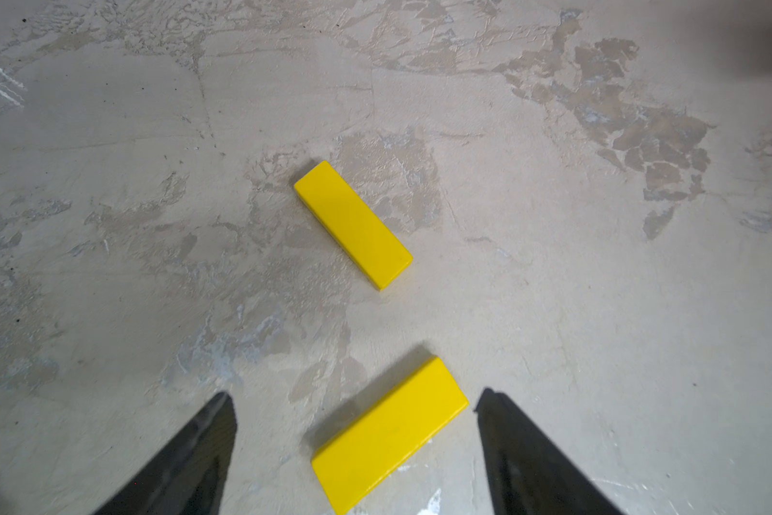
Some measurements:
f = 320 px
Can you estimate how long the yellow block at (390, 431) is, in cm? around 9.0 centimetres
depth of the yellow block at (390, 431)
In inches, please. The yellow block at (390, 431) sits about 7.2 inches away.
